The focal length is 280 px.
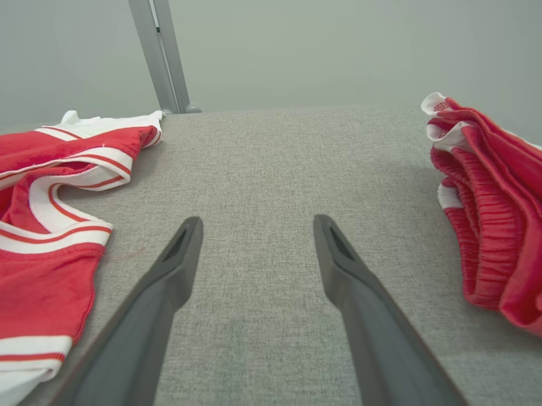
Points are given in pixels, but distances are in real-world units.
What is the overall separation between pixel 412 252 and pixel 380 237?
21mm

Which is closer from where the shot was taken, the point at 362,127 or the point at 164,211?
the point at 164,211

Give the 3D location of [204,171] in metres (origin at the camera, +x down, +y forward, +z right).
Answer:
(-0.027, 0.239, -0.058)

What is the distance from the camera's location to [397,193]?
22.2 cm

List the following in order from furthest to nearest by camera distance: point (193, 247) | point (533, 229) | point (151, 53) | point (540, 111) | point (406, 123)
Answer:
point (540, 111)
point (151, 53)
point (406, 123)
point (533, 229)
point (193, 247)

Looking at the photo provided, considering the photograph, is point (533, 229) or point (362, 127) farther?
point (362, 127)

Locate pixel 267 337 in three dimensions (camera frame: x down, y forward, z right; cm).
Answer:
(6.9, 14.2, -0.2)

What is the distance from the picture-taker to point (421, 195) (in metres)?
0.220

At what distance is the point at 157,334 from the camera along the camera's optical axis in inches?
2.62

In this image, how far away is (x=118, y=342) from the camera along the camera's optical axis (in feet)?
0.190

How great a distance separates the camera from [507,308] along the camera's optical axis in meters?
0.122

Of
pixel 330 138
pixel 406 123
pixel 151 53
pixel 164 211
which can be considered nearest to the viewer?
pixel 164 211

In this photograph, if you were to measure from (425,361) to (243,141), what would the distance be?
9.72 inches

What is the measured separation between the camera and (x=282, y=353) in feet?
0.449

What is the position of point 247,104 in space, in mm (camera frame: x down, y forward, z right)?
(-237, 664, -57)

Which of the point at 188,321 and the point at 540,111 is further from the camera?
the point at 540,111

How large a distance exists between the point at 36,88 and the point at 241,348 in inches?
30.76

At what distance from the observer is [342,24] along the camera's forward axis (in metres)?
0.558

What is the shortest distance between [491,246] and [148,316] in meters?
0.146

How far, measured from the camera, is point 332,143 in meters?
0.276

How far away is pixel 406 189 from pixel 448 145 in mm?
48

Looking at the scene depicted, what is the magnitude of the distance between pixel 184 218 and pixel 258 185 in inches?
2.53

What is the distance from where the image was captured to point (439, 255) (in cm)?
18.1
